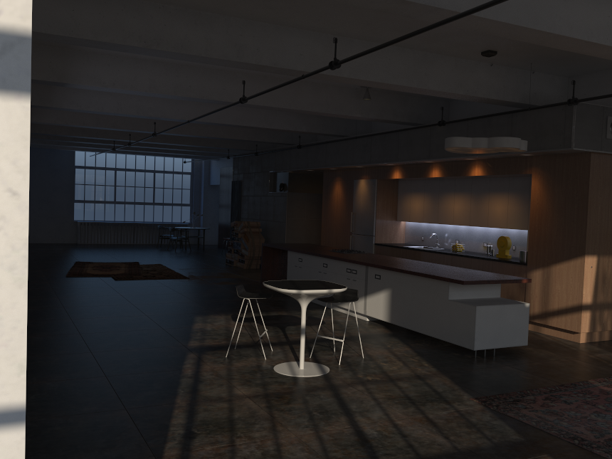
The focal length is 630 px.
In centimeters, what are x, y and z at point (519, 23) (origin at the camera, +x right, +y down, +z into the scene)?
(187, -181, 548)

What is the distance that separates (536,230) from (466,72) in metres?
2.67

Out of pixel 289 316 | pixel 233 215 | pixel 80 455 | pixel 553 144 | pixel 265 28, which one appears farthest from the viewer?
pixel 233 215

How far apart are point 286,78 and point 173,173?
641 inches

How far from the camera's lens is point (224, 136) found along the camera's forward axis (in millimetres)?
16410

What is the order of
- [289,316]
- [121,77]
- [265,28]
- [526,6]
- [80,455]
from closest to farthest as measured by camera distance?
[80,455] → [526,6] → [265,28] → [121,77] → [289,316]

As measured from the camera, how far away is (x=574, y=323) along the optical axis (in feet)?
29.1

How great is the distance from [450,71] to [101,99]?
694cm

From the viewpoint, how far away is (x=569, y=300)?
8969 mm

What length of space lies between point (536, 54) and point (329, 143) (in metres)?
6.77

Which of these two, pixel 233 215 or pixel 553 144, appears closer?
pixel 553 144

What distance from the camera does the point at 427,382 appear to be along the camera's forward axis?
6.61 m

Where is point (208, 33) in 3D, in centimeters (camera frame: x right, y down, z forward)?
(-110, -223, 723)

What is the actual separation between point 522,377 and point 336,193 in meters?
8.93

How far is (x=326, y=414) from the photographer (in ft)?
18.0

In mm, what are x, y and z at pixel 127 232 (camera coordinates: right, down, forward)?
(-7103, 115, 25287)

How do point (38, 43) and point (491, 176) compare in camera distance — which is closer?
point (38, 43)

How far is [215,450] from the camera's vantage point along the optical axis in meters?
4.64

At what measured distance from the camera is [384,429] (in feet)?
17.0

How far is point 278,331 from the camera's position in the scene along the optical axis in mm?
8999

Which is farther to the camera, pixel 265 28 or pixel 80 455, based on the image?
pixel 265 28

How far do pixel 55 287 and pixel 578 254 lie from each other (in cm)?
972

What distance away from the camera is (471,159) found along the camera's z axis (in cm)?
1084
